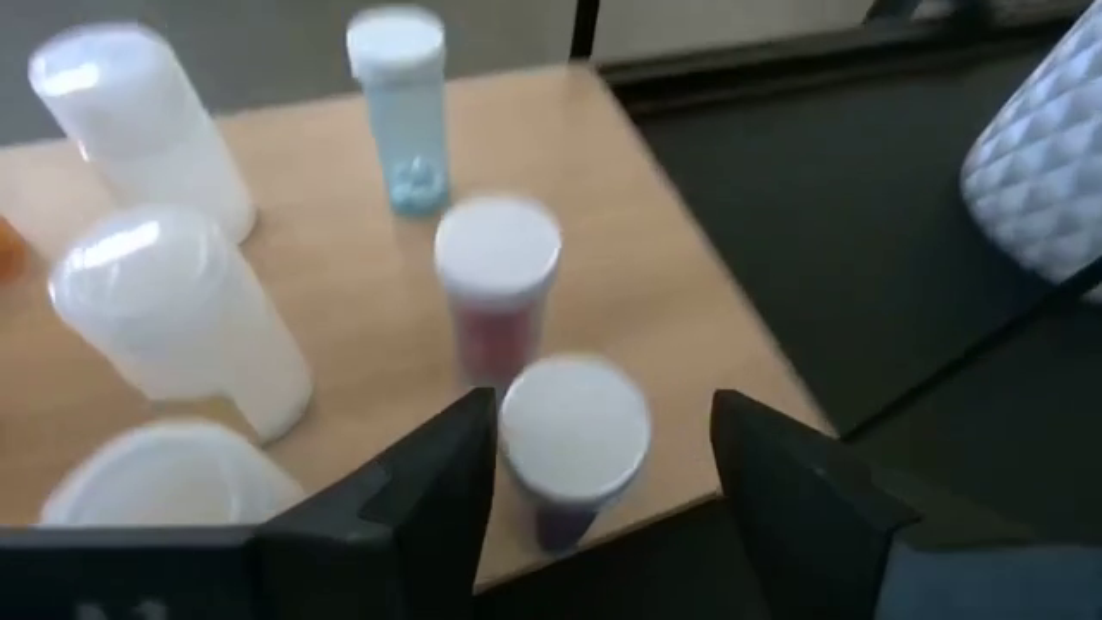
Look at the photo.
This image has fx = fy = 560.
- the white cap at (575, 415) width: 2.6 cm
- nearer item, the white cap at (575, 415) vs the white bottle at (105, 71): the white cap
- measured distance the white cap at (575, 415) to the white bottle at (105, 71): 14.4 cm
